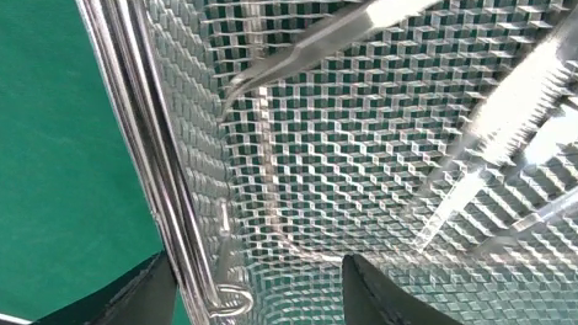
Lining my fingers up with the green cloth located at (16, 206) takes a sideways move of 0.115 meters to the left.
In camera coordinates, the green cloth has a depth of 0.219 meters.
